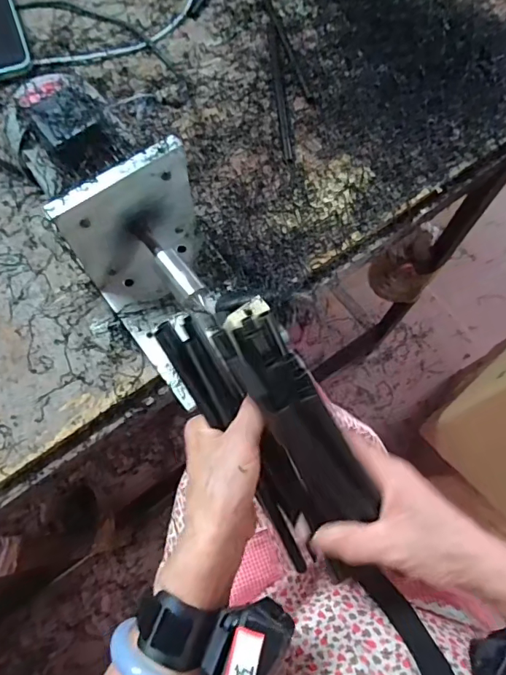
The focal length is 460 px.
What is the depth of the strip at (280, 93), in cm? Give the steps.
Edges: (270, 24), (289, 163)
True size: about 16.2 cm
Size in the image = sqrt((289 - 270)^2 + (163 - 24)^2) = 140 px
Distance from the camera = focal length * true size / size in the image = 460 * 16.2 / 140 = 53.2 cm
